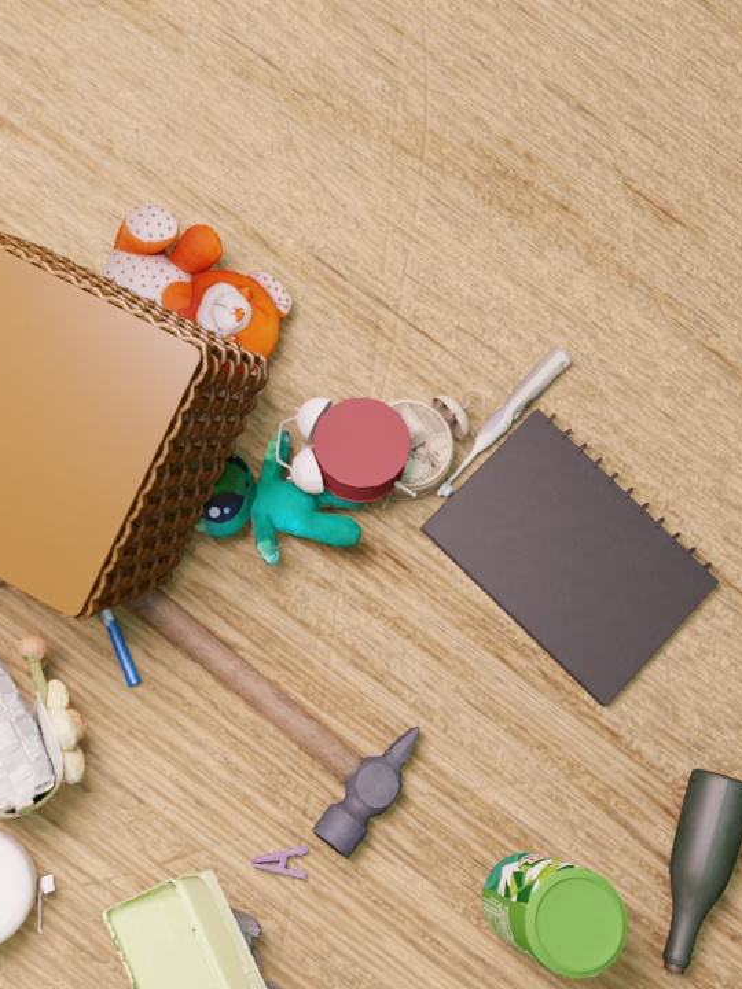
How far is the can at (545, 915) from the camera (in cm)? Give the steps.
Opposite edges: (485, 915), (627, 915)
Real size across the view ~ 11.7 cm
Size in pixels = 627 - 485 = 142 px
Focal length ~ 1260 px
Depth = focal length * real size / size in pixels = 1260 * 11.7 / 142 = 103.8 cm
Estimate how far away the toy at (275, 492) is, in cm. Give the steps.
Opposite edges: (222, 472), (361, 537)
Real size across the view ~ 13.6 cm
Size in pixels = sqrt((361 - 222)**2 + (537 - 472)**2) = 153 px
Depth = focal length * real size / size in pixels = 1260 * 13.6 / 153 = 112.0 cm
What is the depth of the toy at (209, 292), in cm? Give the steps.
Opposite edges: (117, 231), (284, 319)
Real size across the view ~ 16.9 cm
Size in pixels = sqrt((284 - 117)**2 + (319 - 231)**2) = 189 px
Depth = focal length * real size / size in pixels = 1260 * 16.9 / 189 = 112.7 cm
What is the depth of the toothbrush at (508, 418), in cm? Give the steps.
Opposite edges: (566, 351), (437, 490)
Real size across the view ~ 17.7 cm
Size in pixels = sqrt((566 - 437)**2 + (490 - 351)**2) = 190 px
Depth = focal length * real size / size in pixels = 1260 * 17.7 / 190 = 117.4 cm
